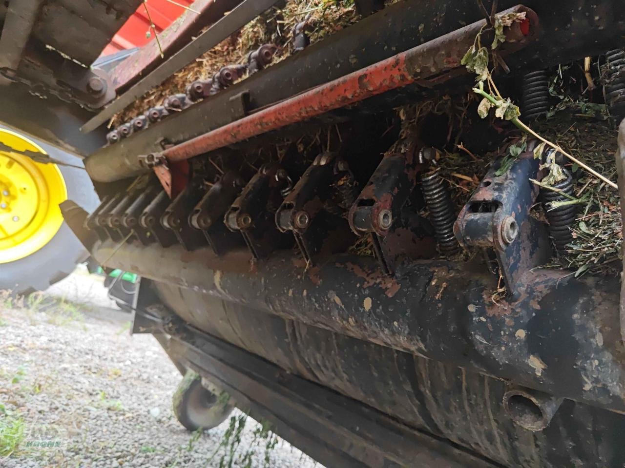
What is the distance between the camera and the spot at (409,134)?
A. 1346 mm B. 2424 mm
A. 1346 mm
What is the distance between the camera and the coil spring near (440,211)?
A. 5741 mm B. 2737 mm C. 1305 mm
C. 1305 mm
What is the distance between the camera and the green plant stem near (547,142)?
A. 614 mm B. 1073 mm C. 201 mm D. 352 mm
B. 1073 mm
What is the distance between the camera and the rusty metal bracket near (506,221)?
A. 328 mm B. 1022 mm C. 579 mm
B. 1022 mm
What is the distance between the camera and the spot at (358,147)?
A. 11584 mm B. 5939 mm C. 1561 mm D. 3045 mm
C. 1561 mm
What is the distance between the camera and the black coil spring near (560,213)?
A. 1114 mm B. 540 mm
A. 1114 mm
